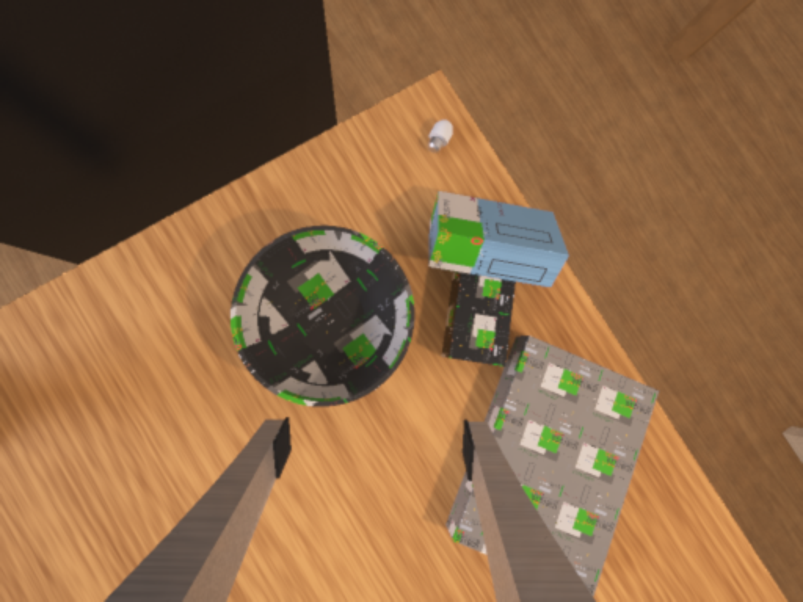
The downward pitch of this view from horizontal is 82 deg.
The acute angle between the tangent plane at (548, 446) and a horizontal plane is 0 deg.
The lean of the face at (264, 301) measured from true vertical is 37 deg.
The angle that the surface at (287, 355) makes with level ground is 45 deg.
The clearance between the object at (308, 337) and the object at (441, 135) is 15 centimeters.
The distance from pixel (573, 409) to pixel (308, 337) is 28 centimeters.
